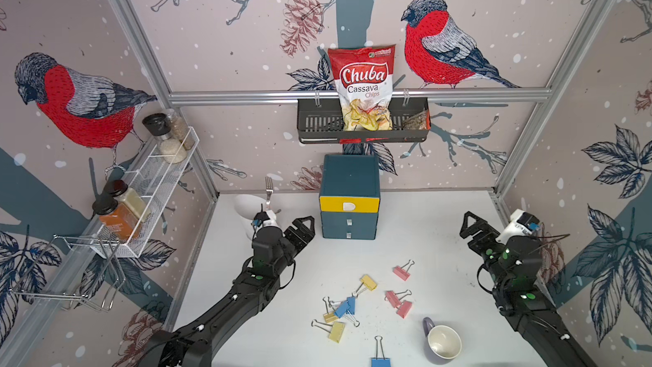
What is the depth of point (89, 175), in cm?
69.5
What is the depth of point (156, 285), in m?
0.914
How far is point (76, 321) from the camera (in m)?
0.652
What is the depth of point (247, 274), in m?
0.657
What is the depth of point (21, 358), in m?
0.497
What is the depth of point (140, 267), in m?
0.848
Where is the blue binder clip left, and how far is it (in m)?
(344, 306), 0.905 m
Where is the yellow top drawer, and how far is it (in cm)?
(326, 204), 93.2 cm
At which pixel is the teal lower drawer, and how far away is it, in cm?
(337, 224), 98.5 cm
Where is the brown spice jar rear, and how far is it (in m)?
(179, 128), 0.861 m
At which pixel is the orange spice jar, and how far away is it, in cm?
(121, 221), 65.4 cm
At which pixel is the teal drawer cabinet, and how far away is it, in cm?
(350, 200), 94.0 cm
